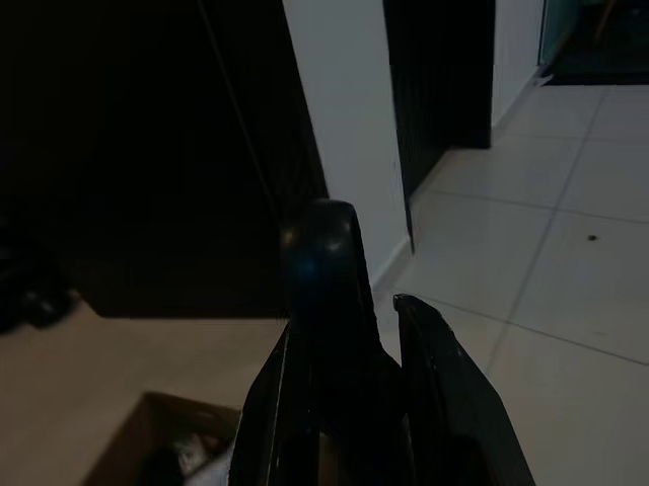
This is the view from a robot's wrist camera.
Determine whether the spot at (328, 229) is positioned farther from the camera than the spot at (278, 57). No.
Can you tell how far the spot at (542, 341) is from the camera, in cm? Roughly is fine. 99
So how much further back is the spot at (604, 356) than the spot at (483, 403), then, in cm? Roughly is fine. 86
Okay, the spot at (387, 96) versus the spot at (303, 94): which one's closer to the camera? spot at (303, 94)
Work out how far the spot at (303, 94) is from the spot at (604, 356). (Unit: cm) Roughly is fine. 88
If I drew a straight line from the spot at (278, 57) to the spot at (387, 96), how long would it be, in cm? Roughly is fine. 36
